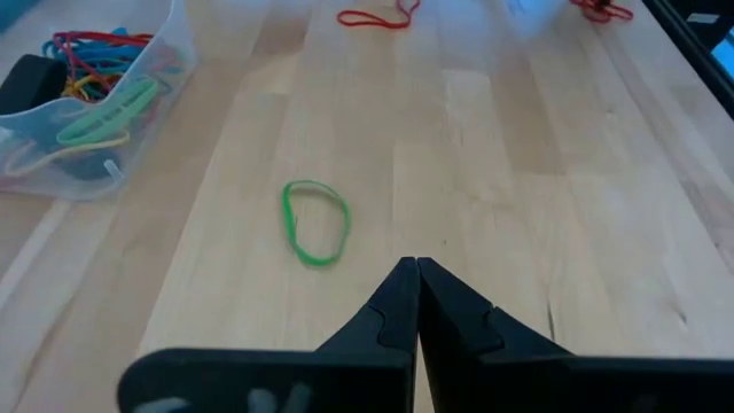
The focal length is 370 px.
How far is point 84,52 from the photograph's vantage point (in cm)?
27.7

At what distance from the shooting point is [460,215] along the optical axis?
0.877 ft

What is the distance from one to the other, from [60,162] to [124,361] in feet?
0.462

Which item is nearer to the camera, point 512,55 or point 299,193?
point 299,193

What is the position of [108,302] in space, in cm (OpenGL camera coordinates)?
(-15.3, -5.3, -21.5)

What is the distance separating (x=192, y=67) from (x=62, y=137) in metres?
0.148

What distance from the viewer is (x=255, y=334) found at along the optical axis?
0.210 meters

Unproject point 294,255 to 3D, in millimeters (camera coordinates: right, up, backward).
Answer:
(-49, -29, -241)

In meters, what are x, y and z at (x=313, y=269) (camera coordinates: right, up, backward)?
(-0.036, -0.037, -0.236)

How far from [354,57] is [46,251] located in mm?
296

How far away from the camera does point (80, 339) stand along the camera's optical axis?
7.97 inches

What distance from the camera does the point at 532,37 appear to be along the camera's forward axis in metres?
0.418

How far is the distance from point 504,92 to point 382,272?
0.746 ft

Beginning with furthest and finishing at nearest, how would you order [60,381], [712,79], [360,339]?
[712,79]
[60,381]
[360,339]

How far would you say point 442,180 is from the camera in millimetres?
285

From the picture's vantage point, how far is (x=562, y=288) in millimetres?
239

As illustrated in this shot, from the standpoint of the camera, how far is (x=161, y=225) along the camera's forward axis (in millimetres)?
248

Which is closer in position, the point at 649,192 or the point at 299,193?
the point at 299,193

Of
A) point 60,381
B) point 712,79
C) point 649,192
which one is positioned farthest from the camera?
point 712,79

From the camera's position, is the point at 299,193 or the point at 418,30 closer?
the point at 299,193

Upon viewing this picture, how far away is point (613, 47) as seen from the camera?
41.6cm

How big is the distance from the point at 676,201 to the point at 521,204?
0.128 metres

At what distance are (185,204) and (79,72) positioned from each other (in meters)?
0.135
